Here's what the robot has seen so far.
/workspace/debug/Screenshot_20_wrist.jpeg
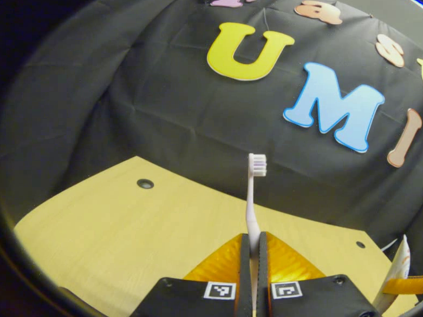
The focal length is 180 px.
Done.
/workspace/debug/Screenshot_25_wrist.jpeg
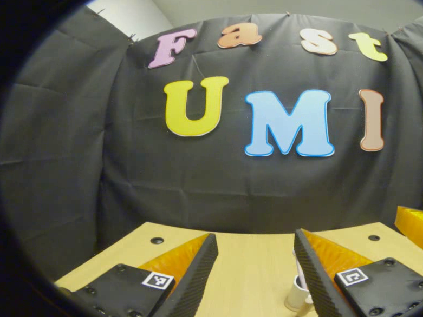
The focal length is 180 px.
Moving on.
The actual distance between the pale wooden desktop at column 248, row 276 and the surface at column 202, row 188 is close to 18.1 inches.
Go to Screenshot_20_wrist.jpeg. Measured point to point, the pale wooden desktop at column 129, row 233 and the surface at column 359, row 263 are 29.4 inches apart.
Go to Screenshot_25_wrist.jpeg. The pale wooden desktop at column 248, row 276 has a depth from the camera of 15.6 inches.
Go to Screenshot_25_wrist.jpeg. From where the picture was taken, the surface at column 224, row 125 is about 28.3 inches away.
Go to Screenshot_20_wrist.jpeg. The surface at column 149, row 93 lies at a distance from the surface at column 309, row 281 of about 32.1 inches.
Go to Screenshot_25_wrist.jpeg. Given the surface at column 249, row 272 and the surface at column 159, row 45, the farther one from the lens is the surface at column 159, row 45.
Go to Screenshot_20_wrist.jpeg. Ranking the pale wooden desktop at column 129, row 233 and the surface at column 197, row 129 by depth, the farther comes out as the surface at column 197, row 129.
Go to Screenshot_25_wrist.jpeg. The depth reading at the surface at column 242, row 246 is 23.7 inches.
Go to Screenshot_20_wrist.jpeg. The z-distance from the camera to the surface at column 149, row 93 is 27.1 inches.
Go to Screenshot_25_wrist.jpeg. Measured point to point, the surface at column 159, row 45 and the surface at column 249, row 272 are 49.2 inches apart.
